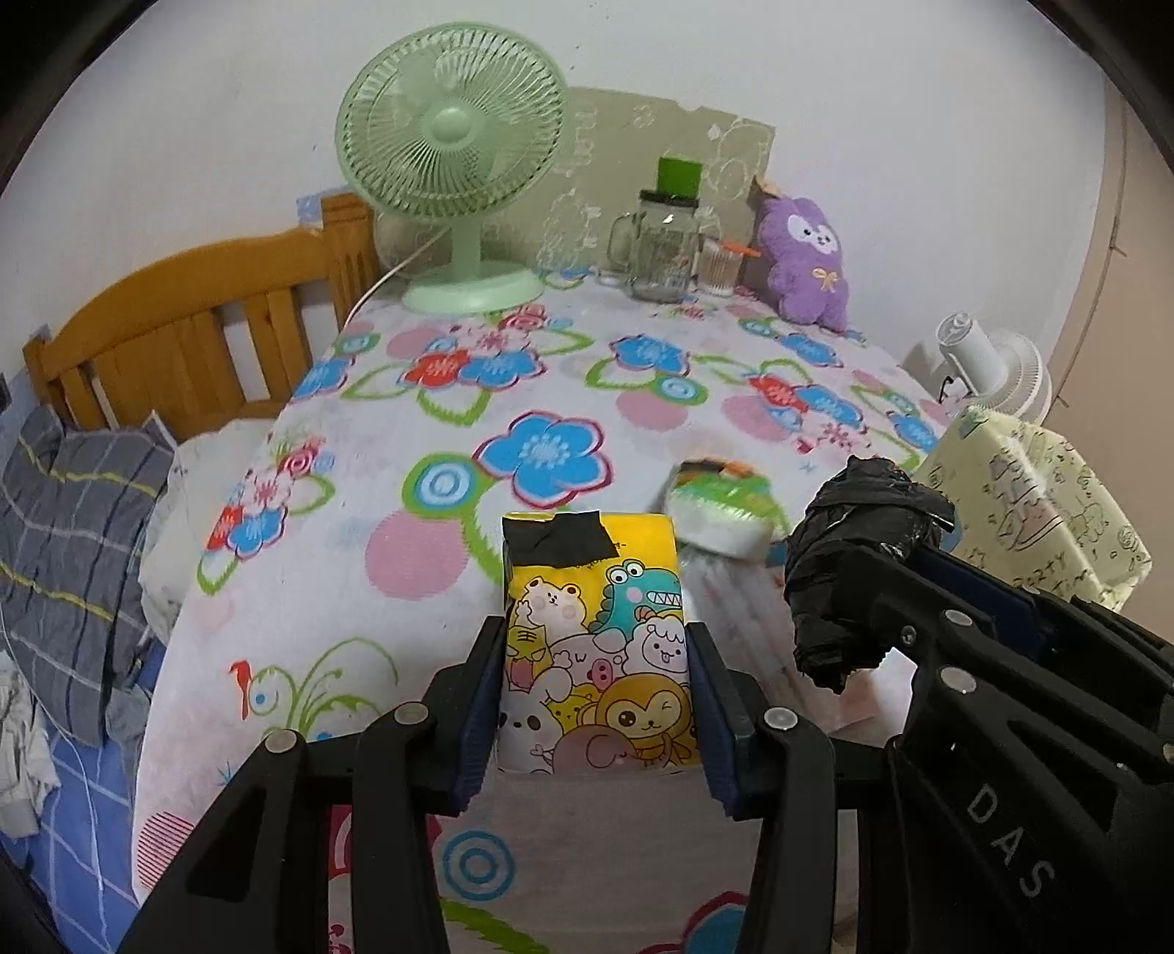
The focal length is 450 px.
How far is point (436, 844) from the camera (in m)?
0.124
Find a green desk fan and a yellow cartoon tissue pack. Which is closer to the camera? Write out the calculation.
Green desk fan: at (467, 133), depth ≈ 27.1 cm
Yellow cartoon tissue pack: at (596, 664), depth ≈ 10.1 cm
Compare the depths: 10.1 < 27.1
Answer: yellow cartoon tissue pack
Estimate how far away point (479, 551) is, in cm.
22.2
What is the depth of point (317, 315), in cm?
54.7
